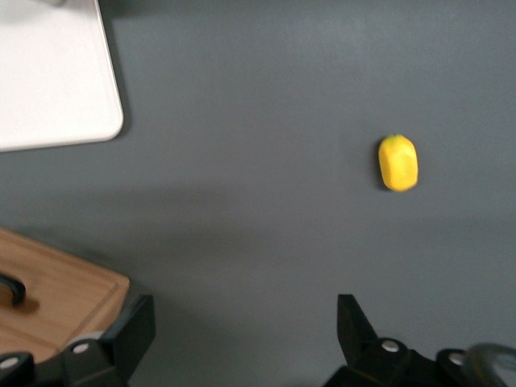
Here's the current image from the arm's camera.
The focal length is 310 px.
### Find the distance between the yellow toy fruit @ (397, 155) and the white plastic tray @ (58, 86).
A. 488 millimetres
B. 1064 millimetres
A

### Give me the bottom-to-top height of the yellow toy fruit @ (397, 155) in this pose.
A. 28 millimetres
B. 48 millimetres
B

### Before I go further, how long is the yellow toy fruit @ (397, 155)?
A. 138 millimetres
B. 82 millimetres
B

